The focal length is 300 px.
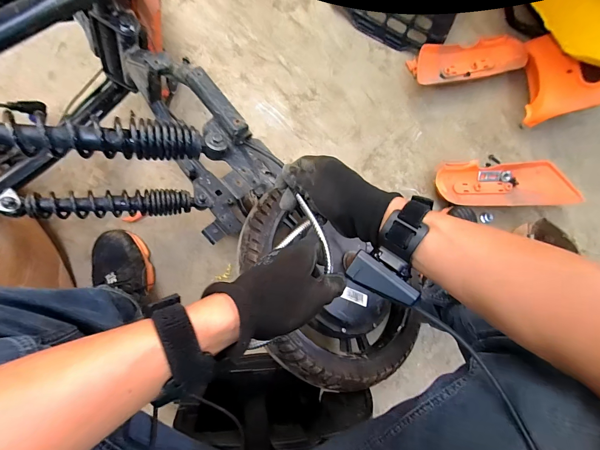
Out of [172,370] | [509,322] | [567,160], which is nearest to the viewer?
[172,370]

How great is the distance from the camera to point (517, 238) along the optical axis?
8.90 inches

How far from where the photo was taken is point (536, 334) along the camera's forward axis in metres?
0.206

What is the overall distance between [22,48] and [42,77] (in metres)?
0.065

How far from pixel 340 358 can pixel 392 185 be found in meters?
0.429

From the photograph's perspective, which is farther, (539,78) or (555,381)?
(539,78)

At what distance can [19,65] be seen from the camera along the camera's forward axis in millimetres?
632

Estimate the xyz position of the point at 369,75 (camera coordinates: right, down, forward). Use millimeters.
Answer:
(173, -371, 742)

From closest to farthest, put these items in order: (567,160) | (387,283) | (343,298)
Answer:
(387,283)
(343,298)
(567,160)

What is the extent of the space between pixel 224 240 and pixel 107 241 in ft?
0.705

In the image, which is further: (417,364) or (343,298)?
(417,364)

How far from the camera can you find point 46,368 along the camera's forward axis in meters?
0.164

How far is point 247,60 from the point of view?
0.706m

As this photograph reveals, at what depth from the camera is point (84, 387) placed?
0.163 m

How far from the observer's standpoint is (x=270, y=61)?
0.715 meters

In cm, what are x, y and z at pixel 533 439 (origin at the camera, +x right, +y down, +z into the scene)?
(17.2, 15.8, 22.1)

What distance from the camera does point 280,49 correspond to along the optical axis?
2.360ft

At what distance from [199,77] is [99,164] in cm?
37.9

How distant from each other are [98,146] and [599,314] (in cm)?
45.4

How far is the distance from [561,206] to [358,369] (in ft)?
2.296

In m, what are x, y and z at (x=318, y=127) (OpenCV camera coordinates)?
(0.045, -0.229, 0.707)

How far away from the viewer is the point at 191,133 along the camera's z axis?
366mm

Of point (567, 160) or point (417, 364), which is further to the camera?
point (567, 160)
